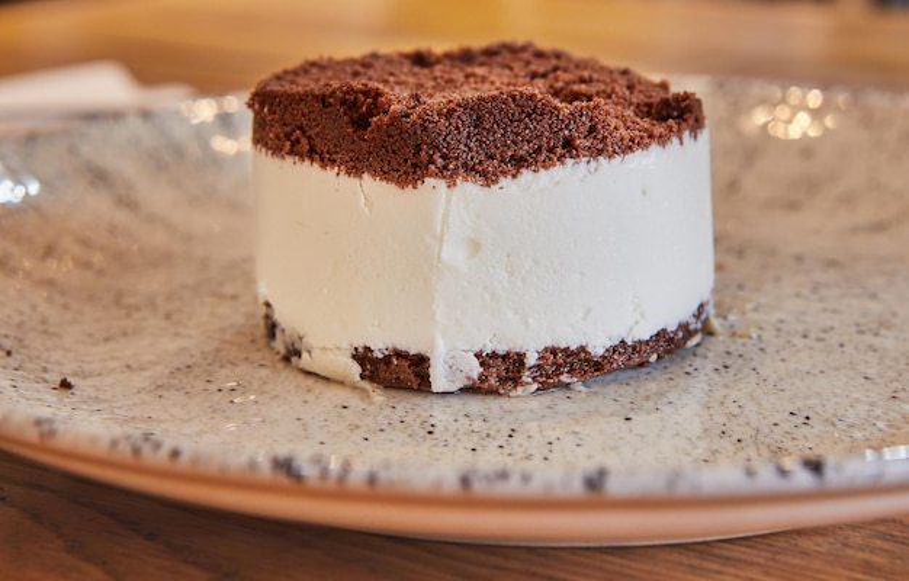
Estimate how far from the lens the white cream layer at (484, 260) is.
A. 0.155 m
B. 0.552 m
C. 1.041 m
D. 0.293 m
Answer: D
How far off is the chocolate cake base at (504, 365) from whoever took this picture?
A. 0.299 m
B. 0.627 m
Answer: A
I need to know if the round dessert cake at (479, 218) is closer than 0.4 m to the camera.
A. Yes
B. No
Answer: A
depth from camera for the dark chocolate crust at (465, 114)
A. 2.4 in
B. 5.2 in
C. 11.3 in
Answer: C
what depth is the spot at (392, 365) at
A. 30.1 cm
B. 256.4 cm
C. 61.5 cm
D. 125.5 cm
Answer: A
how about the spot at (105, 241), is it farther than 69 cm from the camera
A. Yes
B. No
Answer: B
